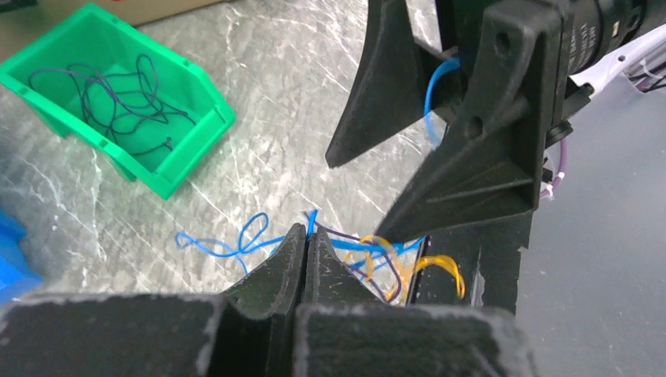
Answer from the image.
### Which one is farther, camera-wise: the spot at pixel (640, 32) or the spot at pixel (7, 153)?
The spot at pixel (7, 153)

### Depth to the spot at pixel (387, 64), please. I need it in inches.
8.4 inches

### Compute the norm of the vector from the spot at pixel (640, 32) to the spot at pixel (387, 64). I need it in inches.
4.8 inches

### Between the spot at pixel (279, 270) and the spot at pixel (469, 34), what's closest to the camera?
The spot at pixel (279, 270)

